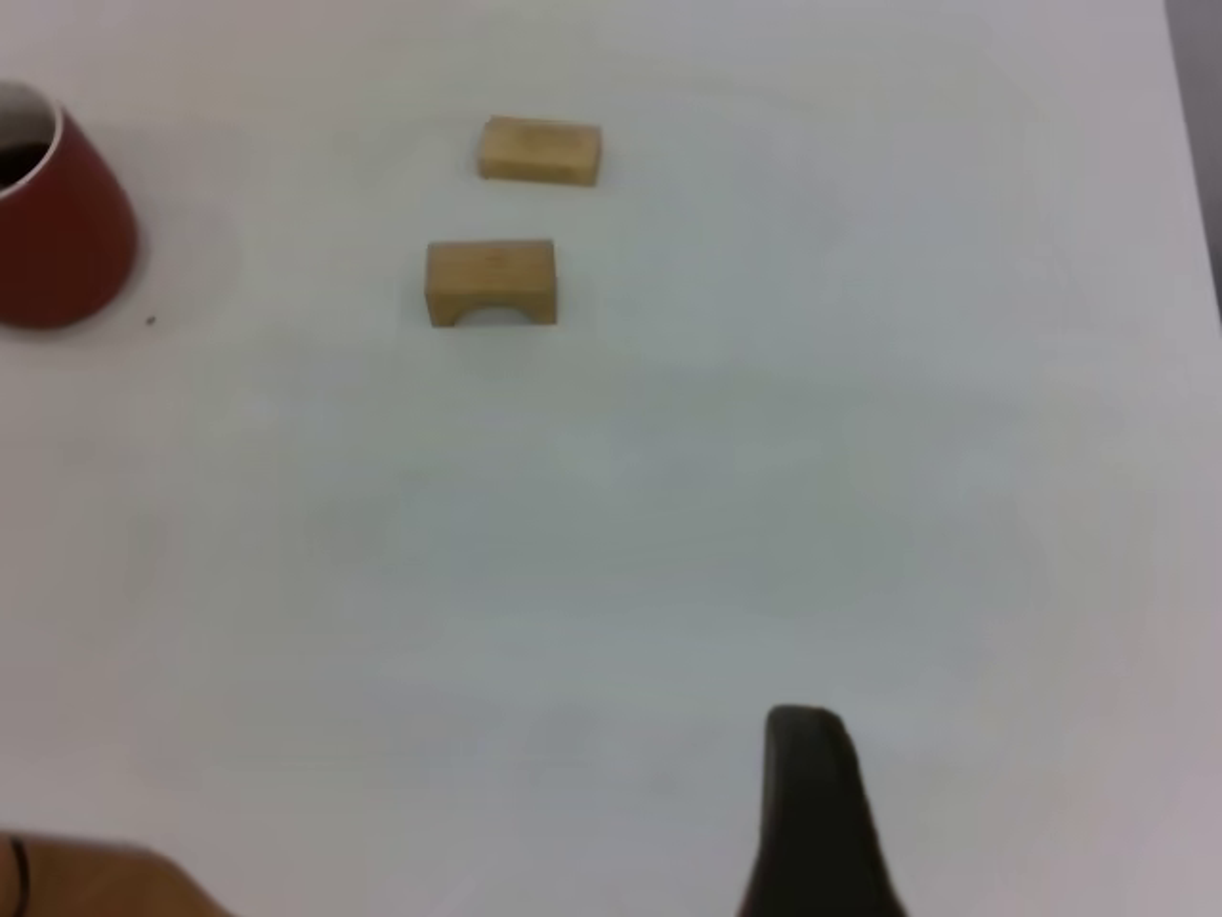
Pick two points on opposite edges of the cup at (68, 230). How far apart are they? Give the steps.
Actual size ≈ 9.7 cm
Edge pixels: (68, 115), (68, 323)
Size in the image = 323 − 115 = 208 px
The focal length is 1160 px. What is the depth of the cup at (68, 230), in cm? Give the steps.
Distance from the camera = focal length × actual size ÷ size in the image = 1160 × 9.7 ÷ 208 = 54.1 cm
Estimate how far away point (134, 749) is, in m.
0.468
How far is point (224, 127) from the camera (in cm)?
62.8
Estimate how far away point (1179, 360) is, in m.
0.563
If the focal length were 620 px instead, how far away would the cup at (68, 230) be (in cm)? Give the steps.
Distance from the camera = focal length × actual size ÷ size in the image = 620 × 9.7 ÷ 208 = 28.9 cm
